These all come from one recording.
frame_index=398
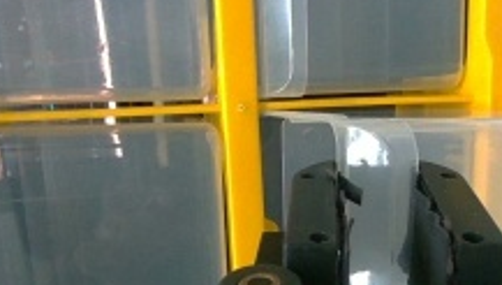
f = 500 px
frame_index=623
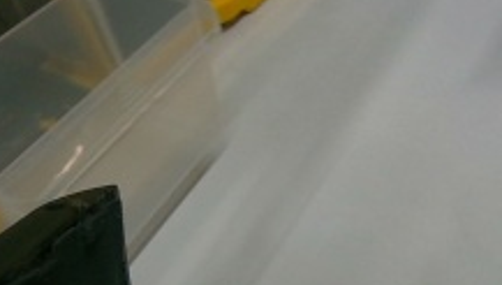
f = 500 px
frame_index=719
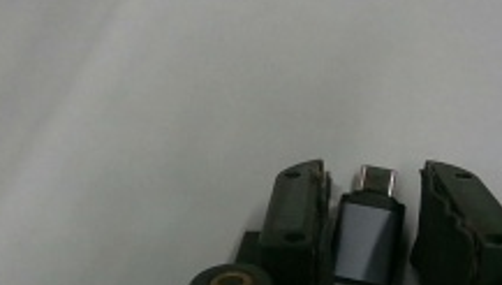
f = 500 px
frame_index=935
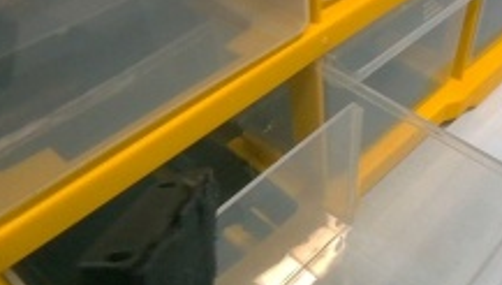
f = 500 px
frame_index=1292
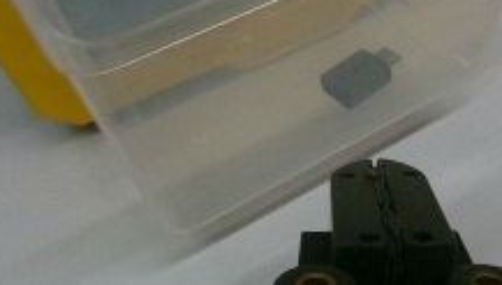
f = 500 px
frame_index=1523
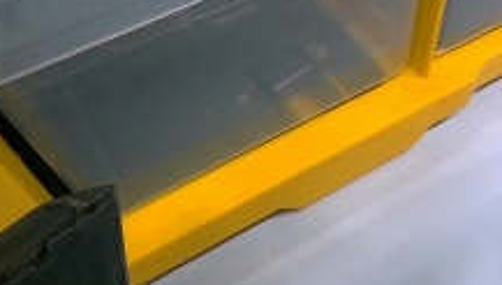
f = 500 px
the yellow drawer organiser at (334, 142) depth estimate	0.158 m
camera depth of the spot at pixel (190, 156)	0.143 m
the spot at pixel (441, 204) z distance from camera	0.166 m
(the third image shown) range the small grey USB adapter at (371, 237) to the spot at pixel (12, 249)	0.080 m
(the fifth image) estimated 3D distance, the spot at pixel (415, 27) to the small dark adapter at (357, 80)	0.022 m
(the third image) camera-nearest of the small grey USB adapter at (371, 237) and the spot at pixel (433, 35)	the small grey USB adapter at (371, 237)
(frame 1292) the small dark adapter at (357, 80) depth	0.138 m
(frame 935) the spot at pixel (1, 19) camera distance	0.107 m
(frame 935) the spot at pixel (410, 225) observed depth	0.249 m
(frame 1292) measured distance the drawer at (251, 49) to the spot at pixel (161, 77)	0.020 m
